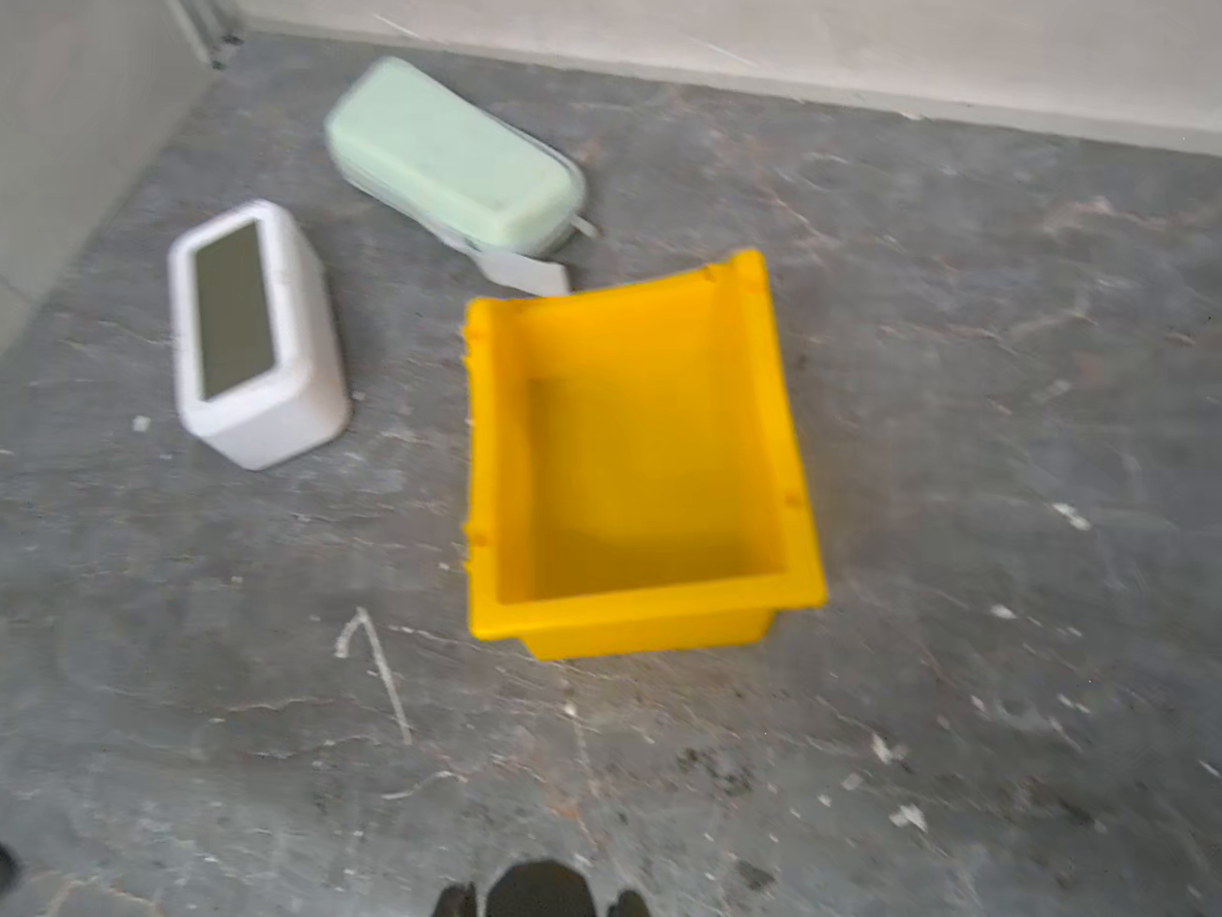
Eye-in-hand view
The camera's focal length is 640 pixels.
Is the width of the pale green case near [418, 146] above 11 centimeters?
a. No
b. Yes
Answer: a
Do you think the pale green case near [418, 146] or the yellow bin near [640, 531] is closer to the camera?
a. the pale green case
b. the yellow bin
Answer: b
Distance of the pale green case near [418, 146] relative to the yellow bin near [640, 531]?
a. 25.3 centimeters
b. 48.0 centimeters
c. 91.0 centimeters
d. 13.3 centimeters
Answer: a
